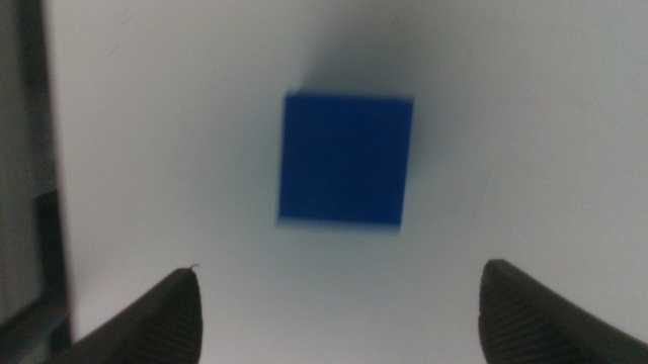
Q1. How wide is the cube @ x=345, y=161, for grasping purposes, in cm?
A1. About 4.8 cm

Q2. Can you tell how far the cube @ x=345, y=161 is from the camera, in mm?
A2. About 171 mm

